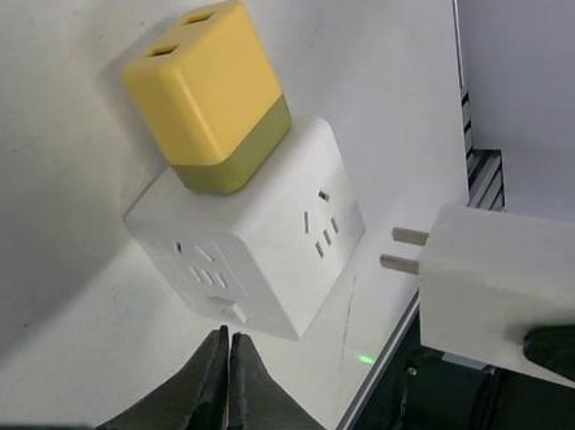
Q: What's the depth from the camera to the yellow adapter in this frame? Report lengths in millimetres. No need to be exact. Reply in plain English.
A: 143 millimeters, roughly.
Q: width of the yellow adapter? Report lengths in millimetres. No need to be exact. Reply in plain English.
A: The yellow adapter: about 43 millimeters.
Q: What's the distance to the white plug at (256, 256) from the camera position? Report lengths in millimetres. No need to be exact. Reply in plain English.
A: I'd say 158 millimeters.
